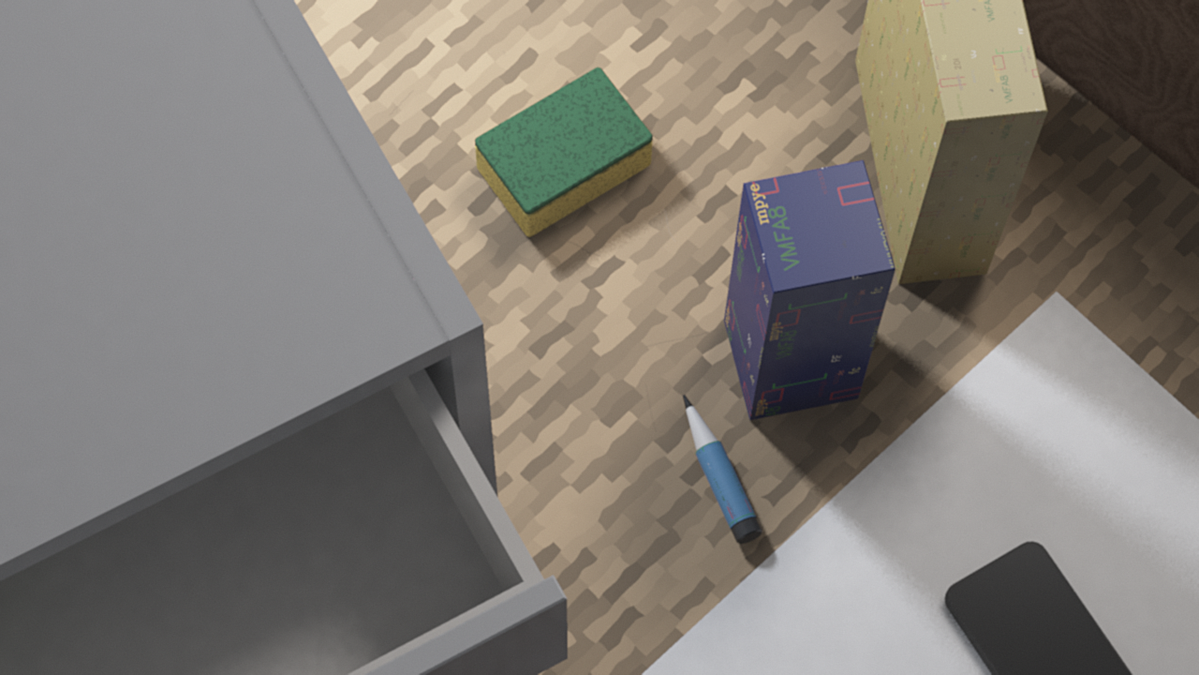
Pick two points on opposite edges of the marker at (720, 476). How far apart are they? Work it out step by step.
True size ≈ 10.4 cm
Endpoints: (683, 395), (751, 540)
Apparent size = √((751 - 683)² + (540 - 395)²) = 160 px
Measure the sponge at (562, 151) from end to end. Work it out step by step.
True size ≈ 10.4 cm
Endpoints: (494, 192), (633, 109)
Apparent size = √((633 - 494)² + (192 - 109)²) = 162 px
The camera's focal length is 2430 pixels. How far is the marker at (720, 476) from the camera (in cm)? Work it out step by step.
Distance = focal length × true size / apparent size = 2430 × 10.4 / 160 = 157.9 cm
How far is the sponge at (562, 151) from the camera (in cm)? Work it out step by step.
Distance = focal length × true size / apparent size = 2430 × 10.4 / 162 = 156.0 cm
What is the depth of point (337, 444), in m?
1.133
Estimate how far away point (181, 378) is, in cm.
102.7
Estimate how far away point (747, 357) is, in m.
1.482
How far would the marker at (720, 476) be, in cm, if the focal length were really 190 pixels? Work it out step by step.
Distance = focal length × true size / apparent size = 190 × 10.4 / 160 = 12.3 cm
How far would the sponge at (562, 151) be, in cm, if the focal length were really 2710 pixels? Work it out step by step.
Distance = focal length × true size / apparent size = 2710 × 10.4 / 162 = 174.0 cm
